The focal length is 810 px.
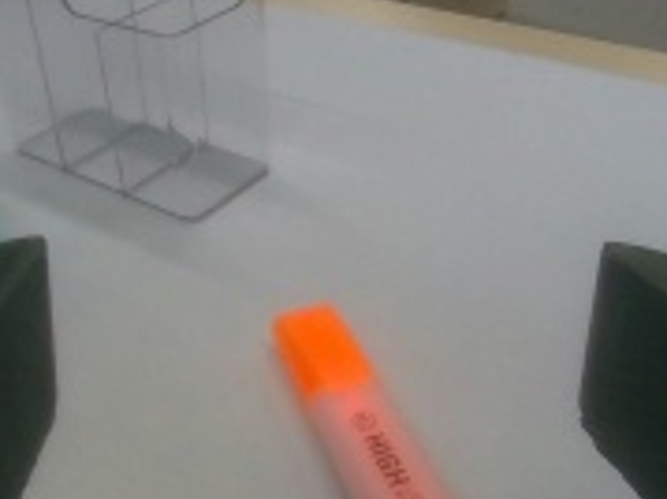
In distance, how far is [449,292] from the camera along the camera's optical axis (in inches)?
12.41

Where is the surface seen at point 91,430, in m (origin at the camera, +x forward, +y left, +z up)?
(0.255, 0.078, -0.058)

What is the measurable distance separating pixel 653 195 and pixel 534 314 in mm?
105

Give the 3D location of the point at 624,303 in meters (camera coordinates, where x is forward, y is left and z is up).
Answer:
(0.091, -0.031, -0.006)

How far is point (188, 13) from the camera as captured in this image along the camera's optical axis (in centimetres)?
33.4

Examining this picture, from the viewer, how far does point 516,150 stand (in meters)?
0.404

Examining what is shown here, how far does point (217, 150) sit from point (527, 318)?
0.137 meters

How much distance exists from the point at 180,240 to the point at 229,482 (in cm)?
12.8

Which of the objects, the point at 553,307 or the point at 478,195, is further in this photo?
the point at 478,195

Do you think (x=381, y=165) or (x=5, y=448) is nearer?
(x=5, y=448)

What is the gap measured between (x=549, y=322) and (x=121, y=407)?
0.155 m

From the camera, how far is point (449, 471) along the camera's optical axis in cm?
24.7

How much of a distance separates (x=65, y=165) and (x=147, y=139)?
0.211ft

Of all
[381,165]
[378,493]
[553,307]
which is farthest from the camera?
[381,165]

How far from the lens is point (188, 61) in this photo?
31.0 centimetres

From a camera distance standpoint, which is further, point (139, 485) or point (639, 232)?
point (639, 232)

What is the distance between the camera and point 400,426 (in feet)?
0.792

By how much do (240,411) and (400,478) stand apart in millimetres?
63

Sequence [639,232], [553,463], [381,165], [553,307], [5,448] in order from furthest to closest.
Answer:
1. [381,165]
2. [639,232]
3. [553,307]
4. [553,463]
5. [5,448]

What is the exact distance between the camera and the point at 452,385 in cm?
27.5

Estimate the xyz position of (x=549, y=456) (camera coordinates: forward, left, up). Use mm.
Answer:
(252, -64, -62)

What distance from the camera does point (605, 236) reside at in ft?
1.137

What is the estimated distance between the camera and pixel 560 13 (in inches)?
95.57
